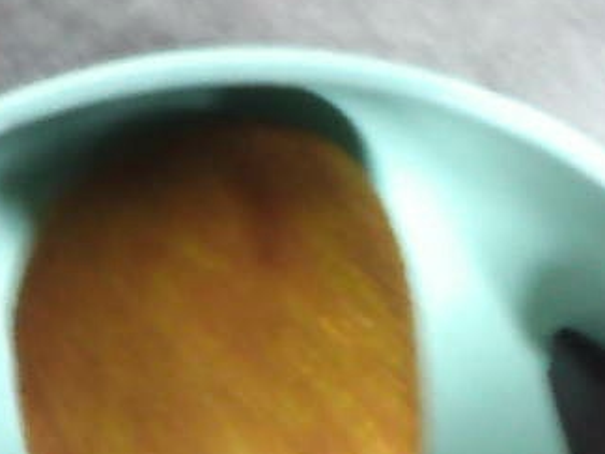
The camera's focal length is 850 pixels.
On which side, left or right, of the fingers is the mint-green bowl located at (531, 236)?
right
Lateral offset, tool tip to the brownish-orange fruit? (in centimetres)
0.6 to the left
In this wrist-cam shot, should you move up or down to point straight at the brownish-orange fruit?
up
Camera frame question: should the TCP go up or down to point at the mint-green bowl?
up
